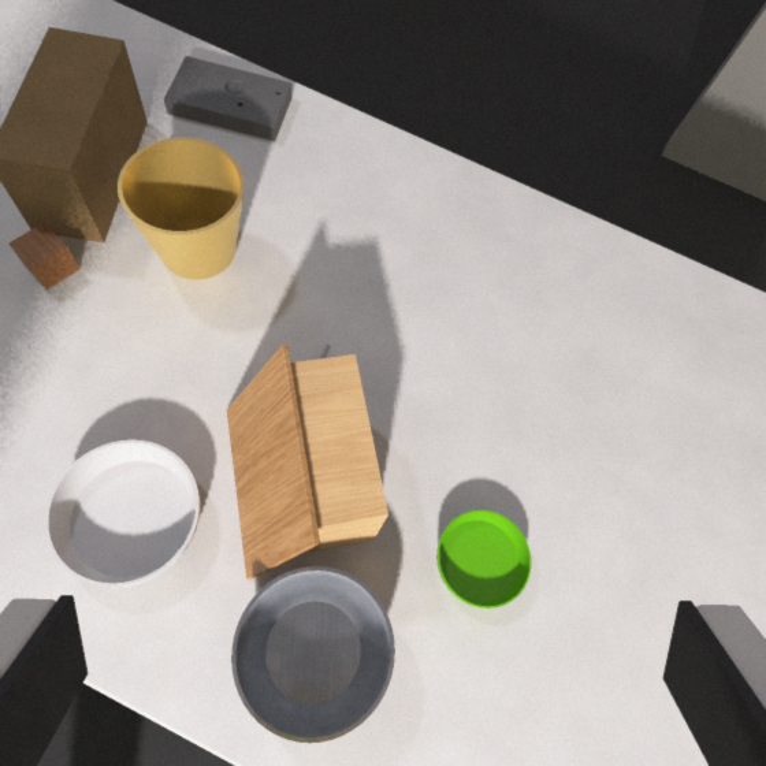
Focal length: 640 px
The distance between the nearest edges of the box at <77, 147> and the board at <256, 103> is 19 mm.
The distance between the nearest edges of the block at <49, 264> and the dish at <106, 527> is 149 mm.
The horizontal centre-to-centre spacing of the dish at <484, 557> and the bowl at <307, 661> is 127 mm.
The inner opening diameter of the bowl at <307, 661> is 90 mm.
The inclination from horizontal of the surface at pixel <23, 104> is 0 degrees.
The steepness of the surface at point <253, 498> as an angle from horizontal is 65 degrees.
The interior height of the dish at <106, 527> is 22 mm.
